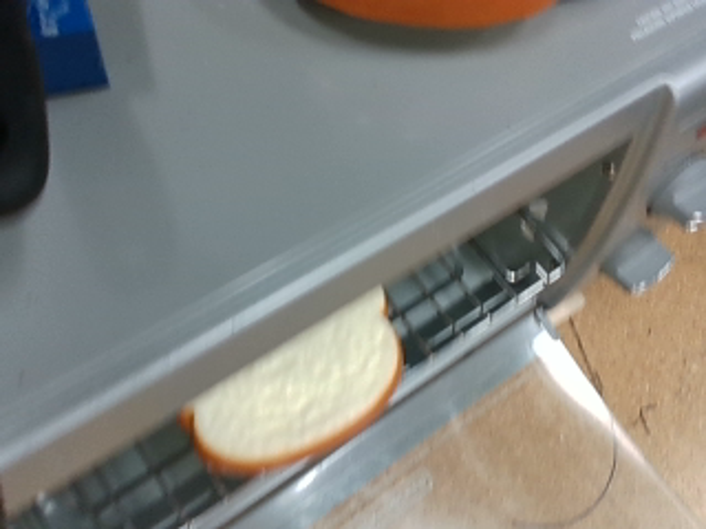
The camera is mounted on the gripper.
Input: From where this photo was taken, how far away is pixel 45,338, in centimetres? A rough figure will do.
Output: About 18 centimetres from the camera.
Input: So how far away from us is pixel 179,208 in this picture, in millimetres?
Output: That's 197 millimetres.
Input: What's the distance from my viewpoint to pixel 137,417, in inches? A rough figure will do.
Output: 7 inches.
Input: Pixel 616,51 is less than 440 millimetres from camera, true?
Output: yep
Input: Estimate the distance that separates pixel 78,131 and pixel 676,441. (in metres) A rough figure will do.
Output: roughly 0.42 metres
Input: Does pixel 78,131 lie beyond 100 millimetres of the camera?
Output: yep
